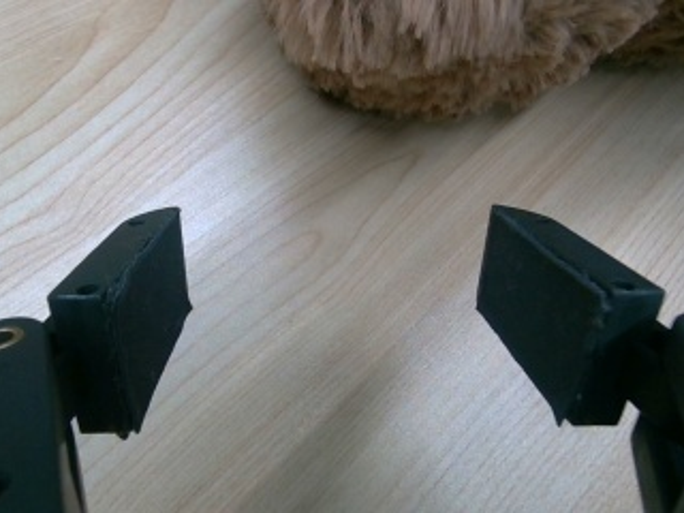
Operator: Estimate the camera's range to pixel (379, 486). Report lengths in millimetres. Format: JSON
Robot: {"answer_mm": 124}
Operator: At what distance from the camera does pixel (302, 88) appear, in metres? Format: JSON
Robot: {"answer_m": 0.177}
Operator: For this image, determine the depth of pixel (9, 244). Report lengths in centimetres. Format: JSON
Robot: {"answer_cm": 13.8}
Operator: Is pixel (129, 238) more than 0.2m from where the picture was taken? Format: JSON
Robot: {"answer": false}
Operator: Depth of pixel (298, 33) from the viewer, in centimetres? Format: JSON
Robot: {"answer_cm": 15.2}
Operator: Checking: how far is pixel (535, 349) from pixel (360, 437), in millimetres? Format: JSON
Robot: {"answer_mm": 59}
